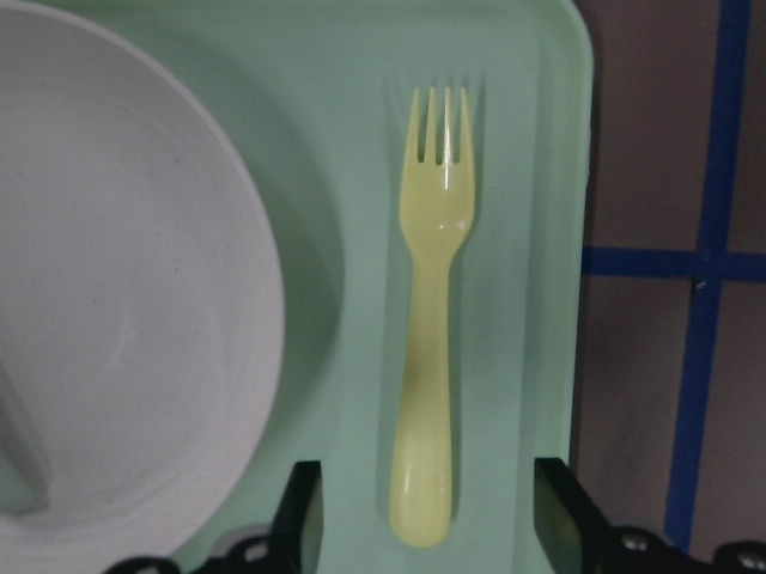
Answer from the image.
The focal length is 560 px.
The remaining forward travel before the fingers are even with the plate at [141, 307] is 0.045 meters.
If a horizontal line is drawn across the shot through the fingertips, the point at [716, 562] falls below it.
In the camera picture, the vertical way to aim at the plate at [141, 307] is up.
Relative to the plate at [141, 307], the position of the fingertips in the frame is lower.
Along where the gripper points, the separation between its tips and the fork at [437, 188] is 0.040 meters.
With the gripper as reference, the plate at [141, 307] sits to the left.
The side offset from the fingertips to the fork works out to 0.006 meters right.
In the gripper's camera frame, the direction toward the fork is up.
